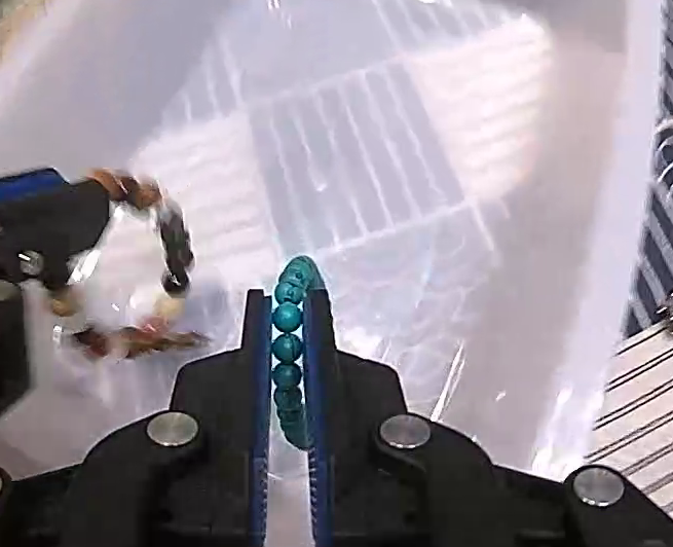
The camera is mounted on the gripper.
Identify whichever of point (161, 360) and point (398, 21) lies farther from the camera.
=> point (398, 21)
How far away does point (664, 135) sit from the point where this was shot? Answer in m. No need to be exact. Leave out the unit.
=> 0.24
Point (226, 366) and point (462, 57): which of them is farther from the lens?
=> point (462, 57)
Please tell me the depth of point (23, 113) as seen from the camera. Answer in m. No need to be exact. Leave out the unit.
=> 0.20
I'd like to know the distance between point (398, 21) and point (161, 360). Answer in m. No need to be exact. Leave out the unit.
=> 0.18
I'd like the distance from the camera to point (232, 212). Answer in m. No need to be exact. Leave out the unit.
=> 0.25
